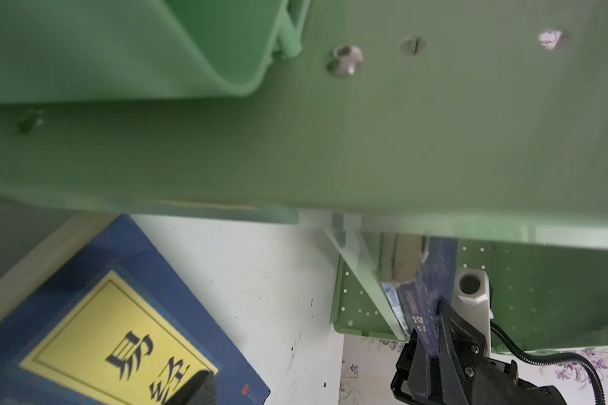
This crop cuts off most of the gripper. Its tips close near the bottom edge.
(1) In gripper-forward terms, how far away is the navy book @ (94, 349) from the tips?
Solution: 0.4 inches
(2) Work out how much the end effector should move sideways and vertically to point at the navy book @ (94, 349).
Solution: 3.3 inches left, 0.2 inches up
